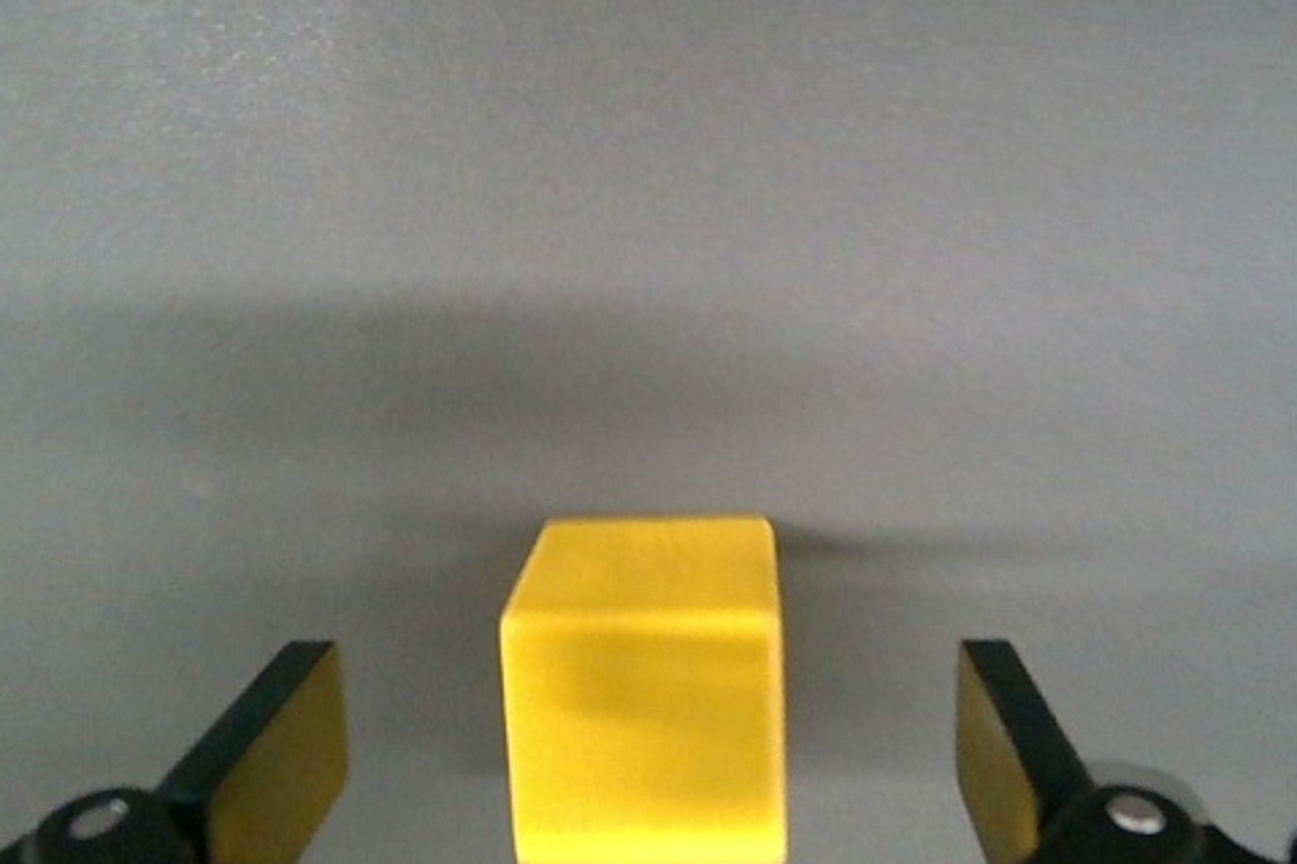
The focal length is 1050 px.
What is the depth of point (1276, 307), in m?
0.217
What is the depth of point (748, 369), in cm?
21.9
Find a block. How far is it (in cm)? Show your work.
Pixel: (645, 708)
Endpoints: (505, 698), (781, 692)
Apparent size = √((781 − 505)² + (698 − 692)²) = 276 px
Real size ≈ 4.5 cm
Depth = focal length × real size / apparent size = 1050 × 4.5 / 276 = 17.1 cm
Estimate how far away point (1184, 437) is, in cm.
22.0
